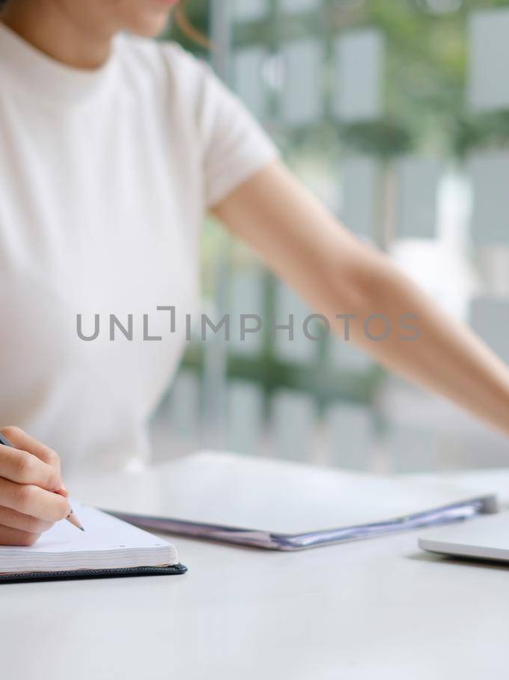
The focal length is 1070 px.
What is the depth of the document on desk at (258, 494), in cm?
90.2
